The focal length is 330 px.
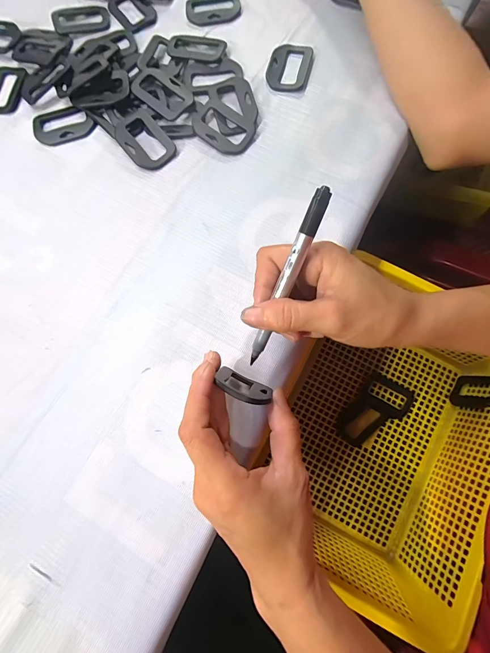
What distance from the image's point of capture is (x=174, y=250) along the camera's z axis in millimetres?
296

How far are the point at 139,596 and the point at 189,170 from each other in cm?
35.0

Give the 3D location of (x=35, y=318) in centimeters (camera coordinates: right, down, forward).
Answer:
(-18.1, -0.7, 28.2)

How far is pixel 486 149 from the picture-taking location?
11.51 inches

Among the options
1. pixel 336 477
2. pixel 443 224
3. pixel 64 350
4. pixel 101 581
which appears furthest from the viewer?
pixel 443 224

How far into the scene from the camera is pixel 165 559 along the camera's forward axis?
23.1 centimetres

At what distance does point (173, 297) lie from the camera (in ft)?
0.930

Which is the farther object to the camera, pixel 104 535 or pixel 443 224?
pixel 443 224

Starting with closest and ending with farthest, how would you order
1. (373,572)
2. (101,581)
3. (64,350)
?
1. (101,581)
2. (64,350)
3. (373,572)

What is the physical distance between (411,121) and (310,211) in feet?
0.713

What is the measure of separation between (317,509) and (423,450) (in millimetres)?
148

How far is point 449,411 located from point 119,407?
15.03 inches

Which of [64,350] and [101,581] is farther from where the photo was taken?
[64,350]

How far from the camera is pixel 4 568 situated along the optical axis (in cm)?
23.2

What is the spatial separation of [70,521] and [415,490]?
364mm

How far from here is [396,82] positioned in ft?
1.031

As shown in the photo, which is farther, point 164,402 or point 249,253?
point 249,253

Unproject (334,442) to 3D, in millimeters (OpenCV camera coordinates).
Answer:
(110, 143, 402)

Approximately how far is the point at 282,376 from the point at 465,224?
1.584ft

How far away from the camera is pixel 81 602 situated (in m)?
0.226

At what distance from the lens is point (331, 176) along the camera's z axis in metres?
0.304

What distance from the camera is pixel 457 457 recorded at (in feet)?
1.185

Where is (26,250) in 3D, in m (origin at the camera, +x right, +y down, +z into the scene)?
(-0.199, -0.069, 0.299)
